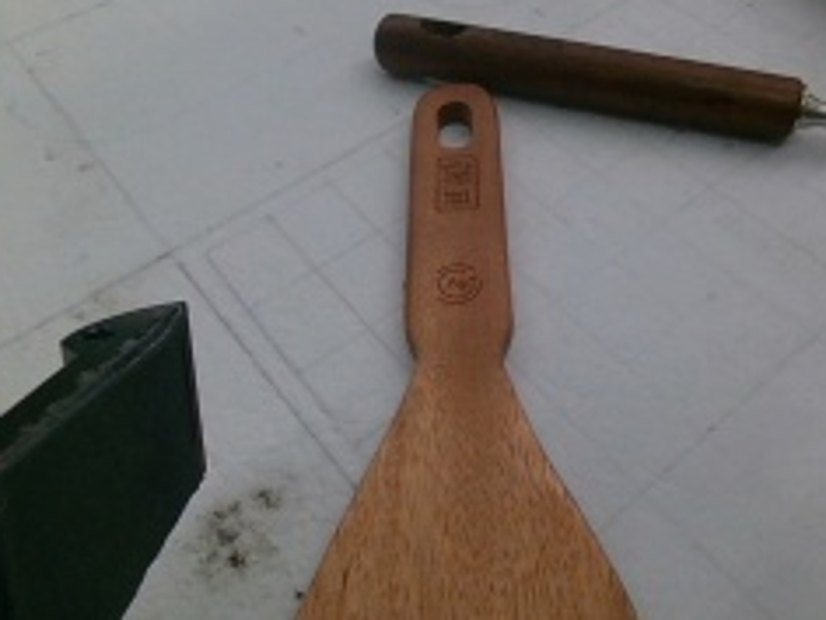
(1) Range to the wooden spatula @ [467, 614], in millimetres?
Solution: Depth: 135 millimetres.
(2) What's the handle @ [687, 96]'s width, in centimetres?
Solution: It measures about 1.8 centimetres.
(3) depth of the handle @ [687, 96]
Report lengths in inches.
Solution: Somewhere near 8.5 inches.
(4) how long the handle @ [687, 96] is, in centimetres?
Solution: It's 12.6 centimetres long.
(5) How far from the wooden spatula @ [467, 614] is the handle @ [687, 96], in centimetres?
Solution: Around 15.2 centimetres.
